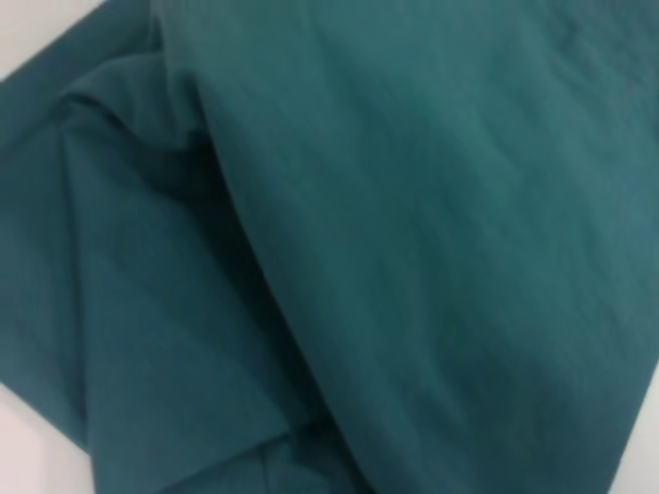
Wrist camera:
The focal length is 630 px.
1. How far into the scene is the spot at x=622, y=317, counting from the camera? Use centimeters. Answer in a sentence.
The range from the camera to the spot at x=622, y=317 is 22.9 centimeters.
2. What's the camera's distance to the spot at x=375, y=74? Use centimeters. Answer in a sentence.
Along the camera's viewing axis, the spot at x=375, y=74 is 22.2 centimeters out.
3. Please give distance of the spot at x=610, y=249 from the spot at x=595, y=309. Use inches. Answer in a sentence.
Measured in 3D, the distance from the spot at x=610, y=249 to the spot at x=595, y=309 is 1.1 inches.
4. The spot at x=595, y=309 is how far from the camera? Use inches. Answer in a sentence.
Relative to the camera, the spot at x=595, y=309 sits at a depth of 8.9 inches.
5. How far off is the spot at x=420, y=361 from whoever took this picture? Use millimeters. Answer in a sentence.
Measured from the camera, the spot at x=420, y=361 is 197 millimeters away.
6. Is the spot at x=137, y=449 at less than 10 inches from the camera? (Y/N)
Y
